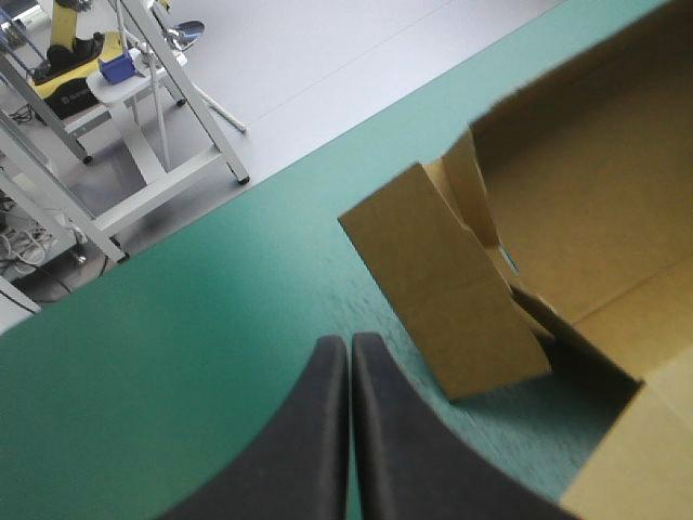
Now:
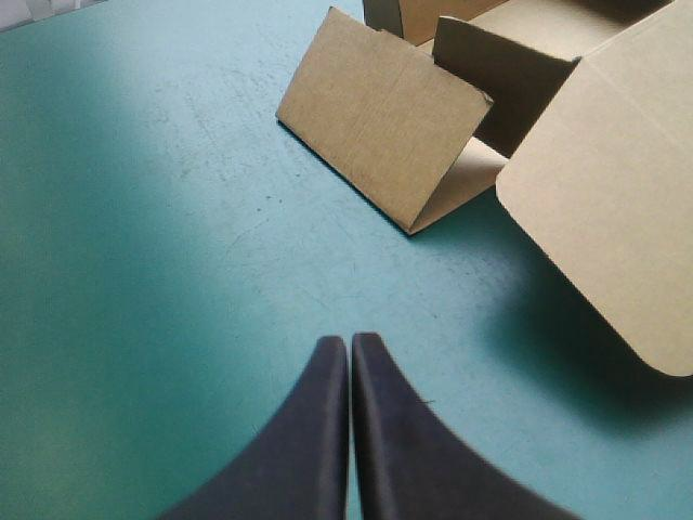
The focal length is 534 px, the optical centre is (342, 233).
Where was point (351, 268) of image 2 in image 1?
out of view
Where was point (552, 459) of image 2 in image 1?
out of view
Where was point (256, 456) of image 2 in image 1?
on the gripper
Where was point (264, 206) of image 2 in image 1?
hidden
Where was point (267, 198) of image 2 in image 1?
hidden
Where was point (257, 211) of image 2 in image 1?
hidden
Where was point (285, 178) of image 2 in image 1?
hidden
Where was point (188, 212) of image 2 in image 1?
hidden
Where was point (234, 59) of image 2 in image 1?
[329, 282]
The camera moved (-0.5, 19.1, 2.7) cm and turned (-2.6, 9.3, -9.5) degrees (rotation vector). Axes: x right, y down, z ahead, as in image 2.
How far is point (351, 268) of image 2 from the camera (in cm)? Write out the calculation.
Same point in image 1: out of view, so can't triangulate
Depth by eye: about 34.5 cm
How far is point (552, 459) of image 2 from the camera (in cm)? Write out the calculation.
Same point in image 1: out of view, so can't triangulate
Depth by eye: about 25.6 cm
